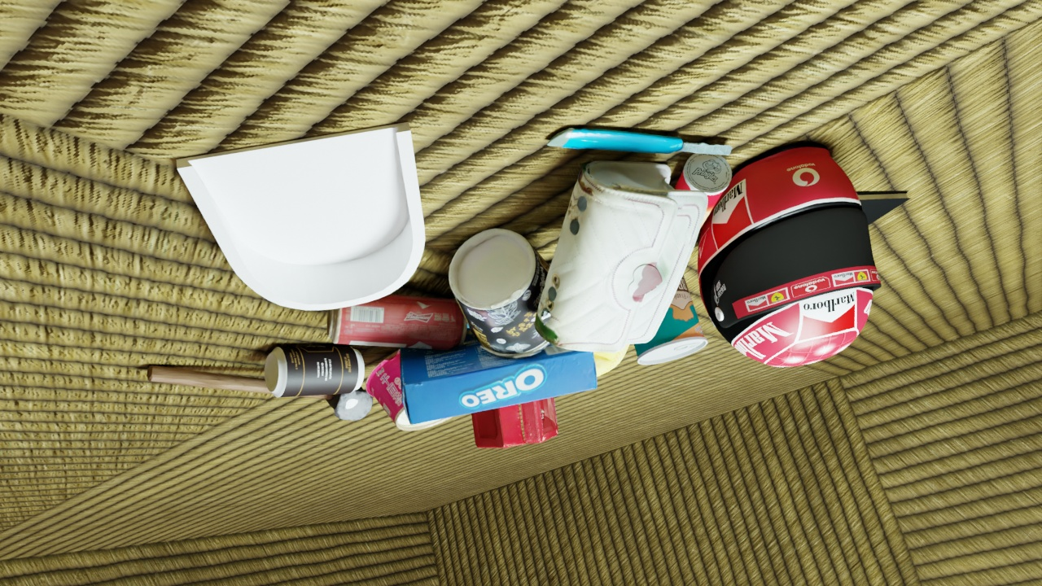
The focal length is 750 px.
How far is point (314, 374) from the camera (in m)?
1.052
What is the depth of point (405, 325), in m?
0.912
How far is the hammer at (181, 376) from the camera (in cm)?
111.0
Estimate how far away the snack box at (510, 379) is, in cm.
98.7
